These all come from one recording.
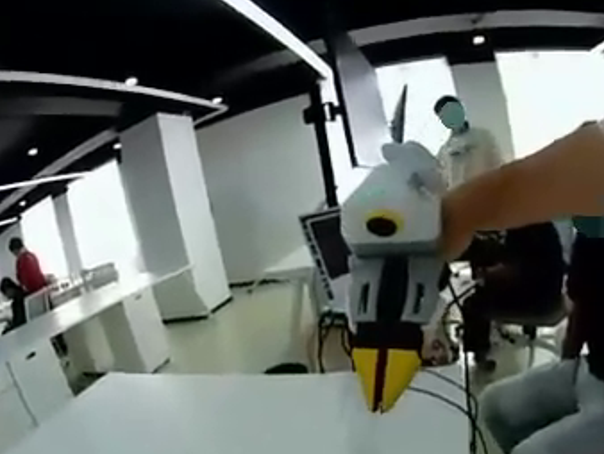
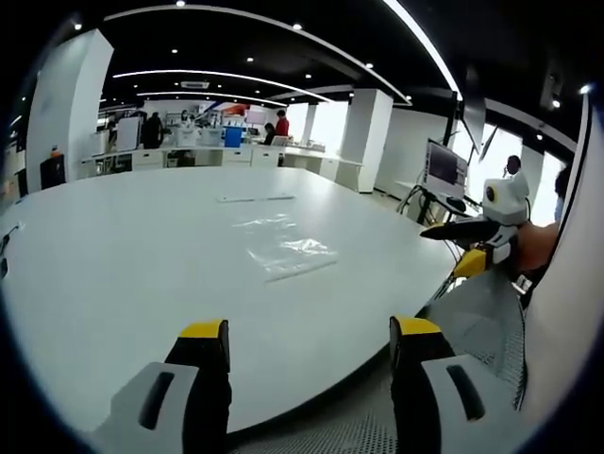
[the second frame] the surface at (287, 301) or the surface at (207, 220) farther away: the surface at (207, 220)
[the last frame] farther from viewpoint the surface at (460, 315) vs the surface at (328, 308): the surface at (328, 308)
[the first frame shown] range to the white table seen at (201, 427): 0.8 meters
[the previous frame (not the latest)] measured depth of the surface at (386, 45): 4.2 meters
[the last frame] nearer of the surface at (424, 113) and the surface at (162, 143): the surface at (162, 143)
